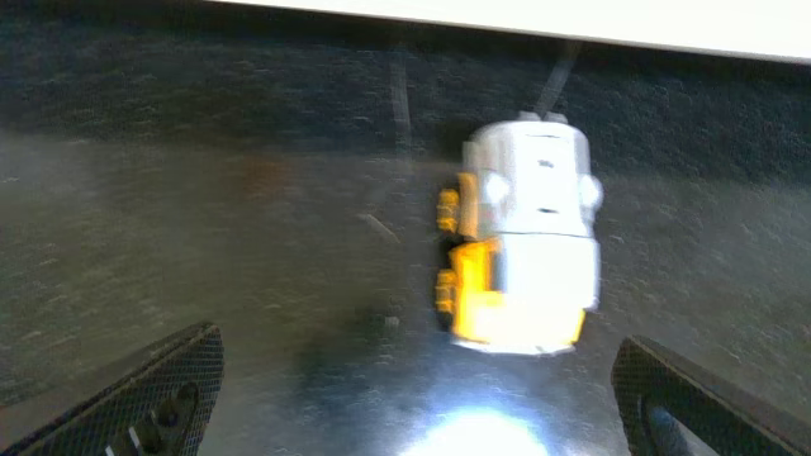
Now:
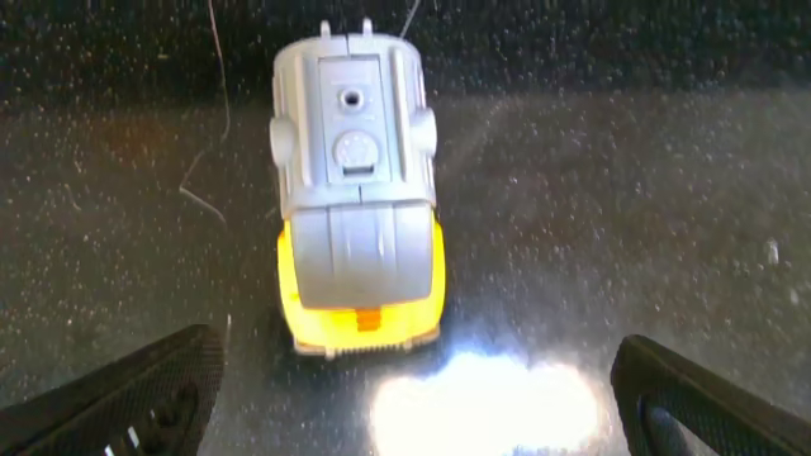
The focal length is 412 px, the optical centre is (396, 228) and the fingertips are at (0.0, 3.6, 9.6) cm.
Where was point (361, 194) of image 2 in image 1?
[549, 227]
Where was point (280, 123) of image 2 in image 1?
[494, 174]
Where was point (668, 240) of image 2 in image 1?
[743, 300]
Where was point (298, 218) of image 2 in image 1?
[506, 238]
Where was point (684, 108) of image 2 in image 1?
[756, 197]
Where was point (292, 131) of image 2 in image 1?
[504, 180]
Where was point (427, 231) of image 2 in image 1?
[593, 257]
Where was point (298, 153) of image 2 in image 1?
[507, 196]
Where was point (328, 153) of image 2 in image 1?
[529, 198]
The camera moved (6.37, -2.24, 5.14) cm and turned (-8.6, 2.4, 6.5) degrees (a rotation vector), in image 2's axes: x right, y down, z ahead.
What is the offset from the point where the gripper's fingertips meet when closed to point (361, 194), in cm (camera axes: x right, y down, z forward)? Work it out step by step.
Same point in image 1: (549, 227)
Lens distortion: small
Corrected for the turn = (549, 227) rotated by (8.6, -2.4, -6.5) degrees = (527, 149)
Shift in x = 527 - 361 = 166 px
Pixels from centre = 527 - 396 = 131 px
Depth = (focal length * move right - pixels from centre * move ahead) / shift = (412 * 6.37 - 131 * 5.14) / 166 = (2624.44 - 673.34) / 166 = 1951.1 / 166 = 11.8 cm
Right of the camera = (x - centre x) * depth / focal length = (361 - 396) * 11.8 / 412 = -1.0 cm
Down from the camera = (y - centre y) * depth / focal length = (194 - 228) * 11.8 / 412 = -1.0 cm
From the fingertips = (right, down, depth) - fingertips = (-1.0, -1.0, 11.8) - (0.0, 3.6, 9.6) = (-1.0, -4.6, 2.2) cm
If I closed now, would that point be between the fingertips? no
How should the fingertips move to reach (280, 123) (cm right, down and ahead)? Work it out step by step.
Same point in image 1: (494, 174)
Lens distortion: small
Corrected for the turn = (494, 174) rotated by (8.6, -2.4, -6.5) degrees = (468, 100)
Shift in x = 468 - 280 = 188 px
Pixels from centre = 468 - 396 = 72 px
Depth = (focal length * move right - pixels from centre * move ahead) / shift = (412 * 6.37 - 72 * 5.14) / 188 = (2624.44 - 370.08) / 188 = 2254.36 / 188 = 12.0 cm
Right of the camera = (x - centre x) * depth / focal length = (280 - 396) * 12.0 / 412 = -3.4 cm
Down from the camera = (y - centre y) * depth / focal length = (123 - 228) * 12.0 / 412 = -3.1 cm
From the fingertips = (right, down, depth) - fingertips = (-3.4, -3.1, 12.0) - (0.0, 3.6, 9.6) = (-3.4, -6.7, 2.4) cm
If I closed now, would that point be between the fingertips? no
